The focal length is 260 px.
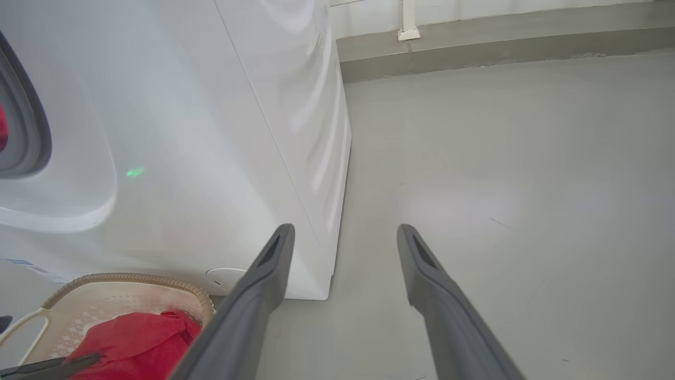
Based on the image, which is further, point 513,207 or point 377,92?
point 377,92

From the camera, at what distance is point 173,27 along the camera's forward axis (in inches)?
4.85

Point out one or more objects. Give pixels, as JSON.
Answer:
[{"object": "grey rubber gasket", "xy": [26, 132]}]

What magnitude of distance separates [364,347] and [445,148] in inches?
19.15

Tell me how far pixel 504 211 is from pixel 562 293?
0.542ft

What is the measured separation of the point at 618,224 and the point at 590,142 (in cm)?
23.1

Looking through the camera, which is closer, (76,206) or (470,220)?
(76,206)

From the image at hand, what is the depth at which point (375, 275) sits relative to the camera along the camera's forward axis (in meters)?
0.45

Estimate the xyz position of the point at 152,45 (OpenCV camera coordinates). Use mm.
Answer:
(-95, -85, 128)

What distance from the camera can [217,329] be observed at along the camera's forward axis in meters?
0.06

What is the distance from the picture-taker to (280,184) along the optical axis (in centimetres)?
24.0

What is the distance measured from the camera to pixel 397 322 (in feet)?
1.28

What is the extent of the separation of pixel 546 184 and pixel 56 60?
2.263ft

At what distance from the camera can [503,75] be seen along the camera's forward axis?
2.588 ft

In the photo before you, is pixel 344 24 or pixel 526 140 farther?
pixel 344 24

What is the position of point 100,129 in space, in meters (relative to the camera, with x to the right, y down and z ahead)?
(-0.166, -0.058, 0.175)

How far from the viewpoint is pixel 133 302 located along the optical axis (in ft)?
1.34

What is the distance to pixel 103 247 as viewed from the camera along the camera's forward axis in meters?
0.33
